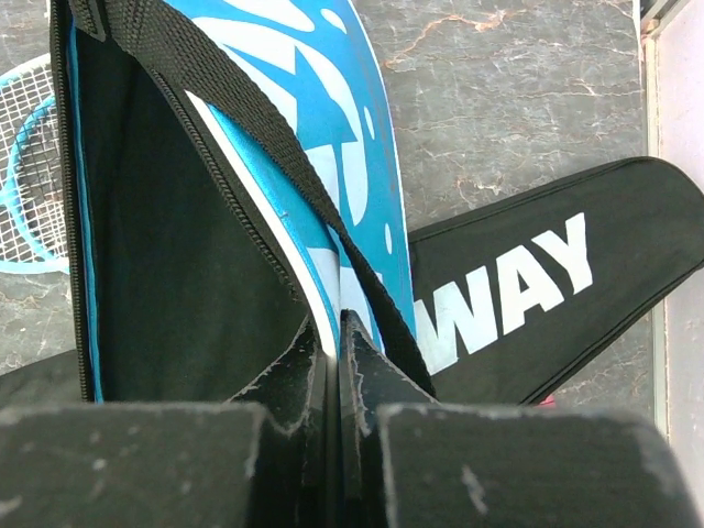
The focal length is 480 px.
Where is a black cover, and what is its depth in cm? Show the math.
Position in the image: (628, 204)
Edge pixels: (536, 188), (596, 354)
Span in pixels = √((596 - 536)² + (354 - 188)²) = 177 px
Real span ≈ 12.6 cm
Depth = focal length · real span / span in pixels = 480 · 12.6 / 177 = 34.2 cm
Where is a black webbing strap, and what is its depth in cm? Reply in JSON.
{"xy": [155, 33], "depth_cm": 12.5}
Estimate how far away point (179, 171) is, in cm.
23.3
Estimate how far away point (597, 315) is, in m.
0.317
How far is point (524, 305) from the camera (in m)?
0.315
